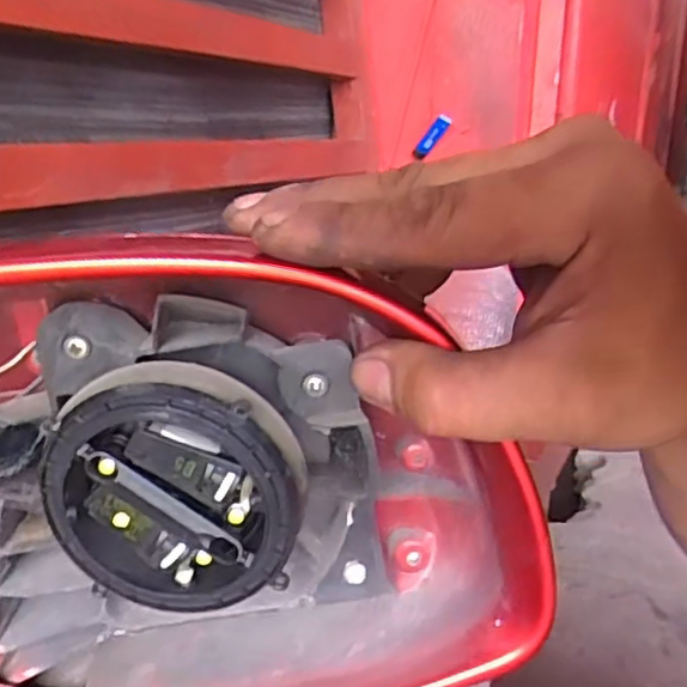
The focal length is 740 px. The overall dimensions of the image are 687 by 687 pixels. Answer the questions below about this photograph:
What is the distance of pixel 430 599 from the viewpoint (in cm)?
26.6

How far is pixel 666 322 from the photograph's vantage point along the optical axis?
185mm

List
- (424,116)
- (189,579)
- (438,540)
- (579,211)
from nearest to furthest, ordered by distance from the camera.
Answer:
(579,211) < (189,579) < (438,540) < (424,116)

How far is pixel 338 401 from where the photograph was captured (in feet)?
0.796

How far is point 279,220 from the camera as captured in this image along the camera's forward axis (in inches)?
7.39

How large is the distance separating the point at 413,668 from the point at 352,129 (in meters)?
1.000

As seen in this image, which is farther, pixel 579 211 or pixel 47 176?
pixel 47 176

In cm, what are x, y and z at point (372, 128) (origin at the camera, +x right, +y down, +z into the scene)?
(4.6, -34.0, 117.9)

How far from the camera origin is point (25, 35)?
62.3cm

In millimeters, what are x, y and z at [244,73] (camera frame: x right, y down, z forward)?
(-122, -333, 913)

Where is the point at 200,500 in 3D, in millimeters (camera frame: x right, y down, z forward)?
(-45, 50, 234)

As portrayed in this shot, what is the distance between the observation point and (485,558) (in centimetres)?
25.3

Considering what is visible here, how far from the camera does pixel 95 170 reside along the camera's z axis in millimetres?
660

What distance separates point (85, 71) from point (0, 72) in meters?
0.095

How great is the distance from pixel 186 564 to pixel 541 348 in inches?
5.26

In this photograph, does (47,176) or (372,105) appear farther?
(372,105)

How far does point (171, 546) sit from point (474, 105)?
1.093 meters

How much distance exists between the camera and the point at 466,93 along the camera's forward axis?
1.198m

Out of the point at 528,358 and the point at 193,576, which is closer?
the point at 528,358

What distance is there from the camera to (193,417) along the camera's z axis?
21.7cm

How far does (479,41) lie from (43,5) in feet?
2.530

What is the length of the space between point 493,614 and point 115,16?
0.646 metres

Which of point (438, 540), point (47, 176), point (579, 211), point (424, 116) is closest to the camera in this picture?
point (579, 211)
